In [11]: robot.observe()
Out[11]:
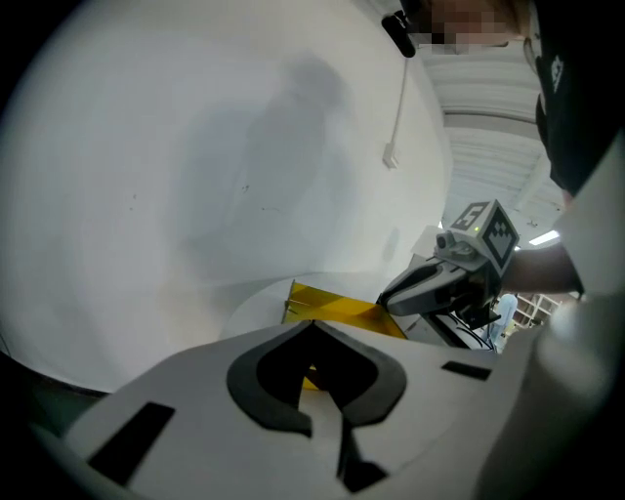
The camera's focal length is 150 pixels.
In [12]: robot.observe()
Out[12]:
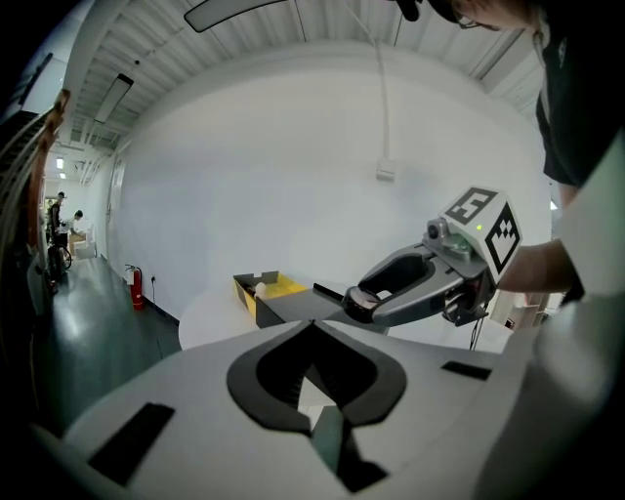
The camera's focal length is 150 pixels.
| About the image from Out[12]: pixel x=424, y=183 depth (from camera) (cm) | 60 |
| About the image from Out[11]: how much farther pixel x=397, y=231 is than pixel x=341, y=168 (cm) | 42 |
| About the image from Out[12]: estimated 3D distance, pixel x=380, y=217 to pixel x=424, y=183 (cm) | 31 |
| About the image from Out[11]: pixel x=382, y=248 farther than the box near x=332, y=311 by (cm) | 49 |
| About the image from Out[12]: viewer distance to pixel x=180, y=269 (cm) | 90 |
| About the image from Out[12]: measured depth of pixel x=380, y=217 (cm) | 65 |
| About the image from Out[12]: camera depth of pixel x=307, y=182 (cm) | 69 |
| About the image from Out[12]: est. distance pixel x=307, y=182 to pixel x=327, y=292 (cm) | 54 |
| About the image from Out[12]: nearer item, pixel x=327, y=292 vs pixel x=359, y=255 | pixel x=327, y=292 |
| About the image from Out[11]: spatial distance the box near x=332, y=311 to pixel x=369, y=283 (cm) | 37 |
